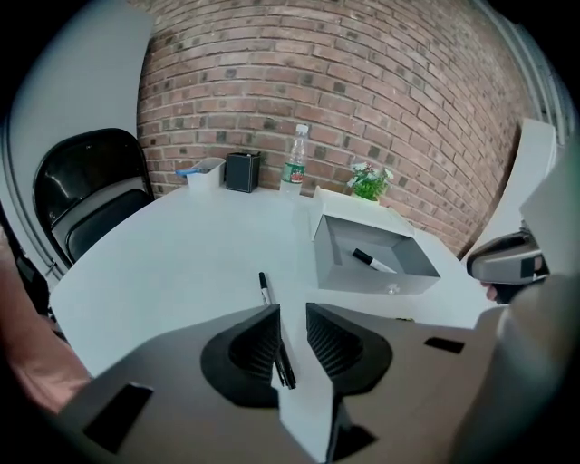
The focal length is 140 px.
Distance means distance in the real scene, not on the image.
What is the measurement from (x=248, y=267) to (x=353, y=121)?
54.0cm

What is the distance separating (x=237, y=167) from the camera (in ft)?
1.265

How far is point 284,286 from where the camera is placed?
0.614 feet

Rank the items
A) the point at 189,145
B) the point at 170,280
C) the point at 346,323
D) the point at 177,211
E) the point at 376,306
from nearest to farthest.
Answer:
the point at 346,323 < the point at 170,280 < the point at 376,306 < the point at 177,211 < the point at 189,145

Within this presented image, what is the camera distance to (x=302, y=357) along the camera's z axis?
11.6 centimetres

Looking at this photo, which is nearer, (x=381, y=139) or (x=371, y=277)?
(x=371, y=277)

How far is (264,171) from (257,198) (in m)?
0.142

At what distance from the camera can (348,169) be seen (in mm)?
463

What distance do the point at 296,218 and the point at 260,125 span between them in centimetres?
35.3

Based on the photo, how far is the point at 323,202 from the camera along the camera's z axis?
254 millimetres

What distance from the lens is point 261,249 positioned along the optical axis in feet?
0.784

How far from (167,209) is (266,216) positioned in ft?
0.857

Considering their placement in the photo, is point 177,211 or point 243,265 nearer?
point 243,265

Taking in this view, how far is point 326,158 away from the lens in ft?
1.461

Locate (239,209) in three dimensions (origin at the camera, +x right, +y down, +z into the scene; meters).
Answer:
(-0.136, -0.063, 0.337)

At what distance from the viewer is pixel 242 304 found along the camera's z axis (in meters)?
0.152

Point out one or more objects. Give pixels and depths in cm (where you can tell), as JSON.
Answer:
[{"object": "water bottle", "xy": [292, 164]}, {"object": "black holder", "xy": [244, 171], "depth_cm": 39.3}, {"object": "small tray", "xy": [205, 168]}, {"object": "pen", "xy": [264, 285], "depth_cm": 17.4}, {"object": "black chair", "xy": [87, 189]}, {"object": "small plant", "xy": [369, 180], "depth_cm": 37.3}]

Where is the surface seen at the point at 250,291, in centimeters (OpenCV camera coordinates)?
(-5.6, 7.6, 17.0)
